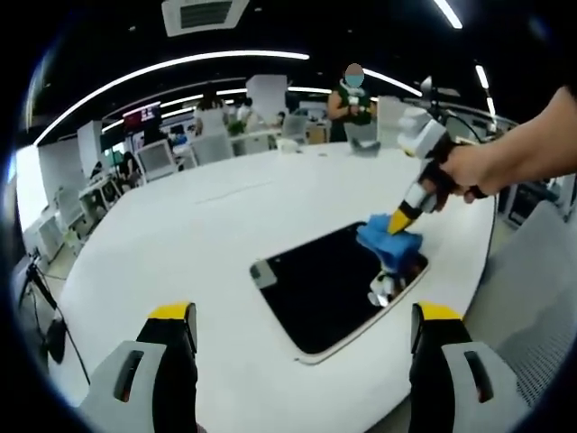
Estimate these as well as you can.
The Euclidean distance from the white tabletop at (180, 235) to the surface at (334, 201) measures 0.36 m.
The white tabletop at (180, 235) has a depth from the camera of 0.35 m.
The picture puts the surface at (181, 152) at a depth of 2.25 m.
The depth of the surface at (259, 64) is 3.74 m.
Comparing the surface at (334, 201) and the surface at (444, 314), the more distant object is the surface at (334, 201).
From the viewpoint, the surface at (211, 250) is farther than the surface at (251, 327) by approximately 0.12 m.
